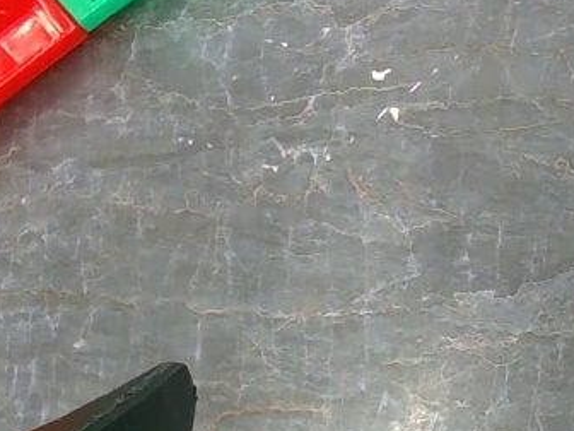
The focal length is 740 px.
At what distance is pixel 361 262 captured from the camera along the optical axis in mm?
373

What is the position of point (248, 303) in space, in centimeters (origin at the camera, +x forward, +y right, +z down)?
(39.6, -1.9, 4.7)

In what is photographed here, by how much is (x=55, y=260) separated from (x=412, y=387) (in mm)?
238

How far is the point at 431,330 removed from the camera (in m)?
0.34

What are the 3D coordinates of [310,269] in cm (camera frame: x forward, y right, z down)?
(38.5, 1.3, 2.8)

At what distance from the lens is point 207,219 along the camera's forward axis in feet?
1.39

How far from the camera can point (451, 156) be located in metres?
0.37

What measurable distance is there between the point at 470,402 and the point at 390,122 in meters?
0.15

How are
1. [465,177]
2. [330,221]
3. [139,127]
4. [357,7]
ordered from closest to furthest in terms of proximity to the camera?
1. [465,177]
2. [330,221]
3. [357,7]
4. [139,127]

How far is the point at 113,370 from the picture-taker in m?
0.42

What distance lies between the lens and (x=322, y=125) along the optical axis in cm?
40.9

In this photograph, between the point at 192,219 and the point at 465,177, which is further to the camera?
the point at 192,219

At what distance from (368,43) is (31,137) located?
23.0 centimetres

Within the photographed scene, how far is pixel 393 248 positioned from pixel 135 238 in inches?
6.23

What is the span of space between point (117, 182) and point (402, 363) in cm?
21.2

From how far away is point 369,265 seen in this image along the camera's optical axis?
1.212 feet

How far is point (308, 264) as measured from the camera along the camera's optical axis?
1.268ft

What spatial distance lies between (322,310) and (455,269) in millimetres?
72

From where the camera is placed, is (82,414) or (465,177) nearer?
(82,414)

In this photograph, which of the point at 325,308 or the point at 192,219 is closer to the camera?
the point at 325,308

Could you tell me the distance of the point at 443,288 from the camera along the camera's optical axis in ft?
1.14

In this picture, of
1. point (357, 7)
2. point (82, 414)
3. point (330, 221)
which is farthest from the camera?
point (357, 7)

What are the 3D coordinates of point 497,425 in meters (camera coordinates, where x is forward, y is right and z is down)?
(0.316, 0.095, 0.094)
